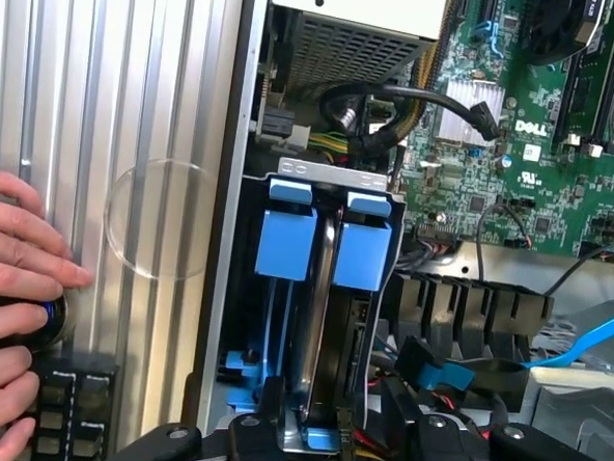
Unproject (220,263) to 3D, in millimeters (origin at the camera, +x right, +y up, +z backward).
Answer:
(-32, -12, -148)

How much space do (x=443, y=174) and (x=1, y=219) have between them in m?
0.30

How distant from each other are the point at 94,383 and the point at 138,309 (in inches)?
2.38

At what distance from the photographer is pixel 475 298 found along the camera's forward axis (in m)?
0.25

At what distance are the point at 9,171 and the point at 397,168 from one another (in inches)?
11.01

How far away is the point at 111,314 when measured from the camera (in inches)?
12.55

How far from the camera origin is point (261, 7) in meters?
0.14

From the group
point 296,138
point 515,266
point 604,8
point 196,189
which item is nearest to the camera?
point 296,138

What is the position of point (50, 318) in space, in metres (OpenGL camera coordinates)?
(-0.184, -0.063, -0.287)

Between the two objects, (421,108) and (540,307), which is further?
(540,307)

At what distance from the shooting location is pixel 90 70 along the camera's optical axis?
29.5cm

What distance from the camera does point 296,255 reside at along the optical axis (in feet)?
0.54

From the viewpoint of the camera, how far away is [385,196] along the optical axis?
16.9cm

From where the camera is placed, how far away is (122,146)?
1.000 feet

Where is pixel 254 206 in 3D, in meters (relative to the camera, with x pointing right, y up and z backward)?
(-0.022, 0.010, -0.169)

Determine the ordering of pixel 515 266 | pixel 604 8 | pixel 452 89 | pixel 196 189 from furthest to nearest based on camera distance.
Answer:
pixel 515 266 > pixel 196 189 > pixel 452 89 > pixel 604 8

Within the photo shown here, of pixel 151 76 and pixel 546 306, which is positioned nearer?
pixel 546 306

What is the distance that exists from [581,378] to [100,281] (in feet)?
1.13

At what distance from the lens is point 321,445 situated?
173 millimetres

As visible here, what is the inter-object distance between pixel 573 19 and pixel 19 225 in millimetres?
366

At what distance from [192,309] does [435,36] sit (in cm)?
26.0

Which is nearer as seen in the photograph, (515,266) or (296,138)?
(296,138)

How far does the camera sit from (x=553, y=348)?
293mm
